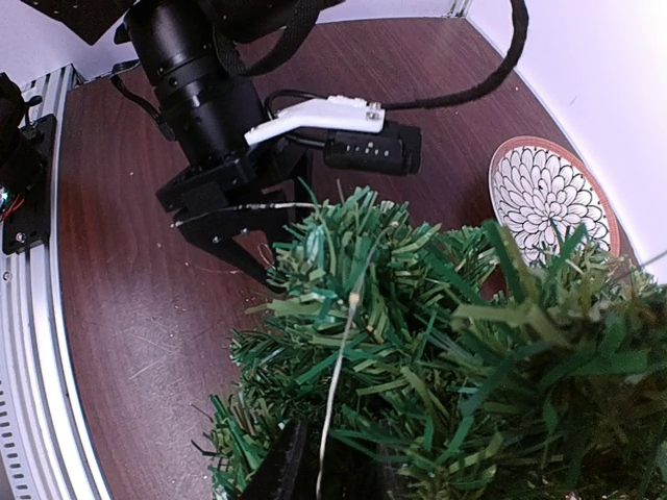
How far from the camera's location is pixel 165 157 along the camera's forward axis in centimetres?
35.3

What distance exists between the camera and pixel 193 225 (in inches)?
7.60

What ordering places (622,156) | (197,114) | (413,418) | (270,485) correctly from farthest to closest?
(622,156) > (197,114) > (413,418) > (270,485)

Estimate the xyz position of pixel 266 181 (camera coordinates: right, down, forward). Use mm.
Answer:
(-41, -37, 193)

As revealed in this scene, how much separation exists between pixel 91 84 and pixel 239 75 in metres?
0.393

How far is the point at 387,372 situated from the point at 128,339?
280mm

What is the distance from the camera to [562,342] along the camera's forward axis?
0.199 ft

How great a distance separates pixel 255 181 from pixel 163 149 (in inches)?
9.41

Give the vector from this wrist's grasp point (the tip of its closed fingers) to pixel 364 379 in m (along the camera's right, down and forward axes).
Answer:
(0.006, -0.017, 0.004)

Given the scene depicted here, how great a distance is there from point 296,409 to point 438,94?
45.5 cm

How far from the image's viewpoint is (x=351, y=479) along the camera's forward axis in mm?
85

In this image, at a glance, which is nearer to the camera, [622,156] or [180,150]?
[180,150]

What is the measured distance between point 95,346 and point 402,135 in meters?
0.316

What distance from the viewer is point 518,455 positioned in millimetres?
63

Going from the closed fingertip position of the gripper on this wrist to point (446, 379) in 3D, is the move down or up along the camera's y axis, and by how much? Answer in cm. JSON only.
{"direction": "up", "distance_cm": 2.0}

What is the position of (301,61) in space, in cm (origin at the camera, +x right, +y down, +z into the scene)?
(-5.1, -25.3, 43.6)

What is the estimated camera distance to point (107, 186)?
0.330 m

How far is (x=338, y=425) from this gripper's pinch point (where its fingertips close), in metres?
0.004

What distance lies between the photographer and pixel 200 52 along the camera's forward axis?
0.524ft

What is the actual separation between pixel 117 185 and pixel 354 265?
343 mm

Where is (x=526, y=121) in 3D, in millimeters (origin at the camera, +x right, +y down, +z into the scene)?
(282, -189, 456)

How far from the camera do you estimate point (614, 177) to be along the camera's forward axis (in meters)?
0.431

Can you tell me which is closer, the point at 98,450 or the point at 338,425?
the point at 338,425

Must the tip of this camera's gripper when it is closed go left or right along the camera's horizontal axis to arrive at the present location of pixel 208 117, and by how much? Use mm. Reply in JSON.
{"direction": "left", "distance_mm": 72}

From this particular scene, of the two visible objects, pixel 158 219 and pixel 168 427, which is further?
pixel 158 219

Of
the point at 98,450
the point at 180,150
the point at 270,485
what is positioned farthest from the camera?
the point at 180,150

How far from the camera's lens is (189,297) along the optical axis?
301mm
